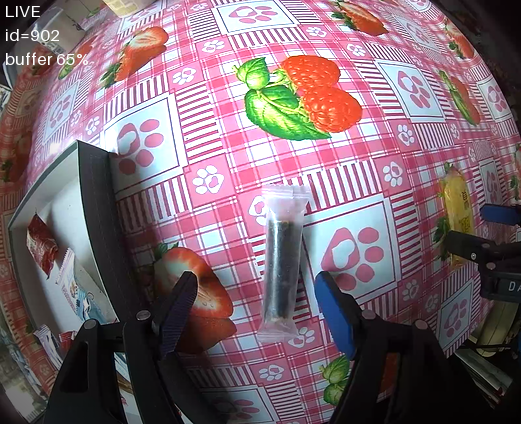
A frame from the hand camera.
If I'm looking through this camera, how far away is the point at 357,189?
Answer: 121 millimeters
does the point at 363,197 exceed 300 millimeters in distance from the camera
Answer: nope
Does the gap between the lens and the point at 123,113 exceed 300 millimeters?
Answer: nope
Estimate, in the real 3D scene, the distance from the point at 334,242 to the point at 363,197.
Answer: 36 millimeters
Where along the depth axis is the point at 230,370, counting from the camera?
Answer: 127 millimeters
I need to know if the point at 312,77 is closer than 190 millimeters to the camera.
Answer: yep
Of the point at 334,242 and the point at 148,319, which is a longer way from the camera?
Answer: the point at 334,242
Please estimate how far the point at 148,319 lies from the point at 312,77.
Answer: 181 millimeters
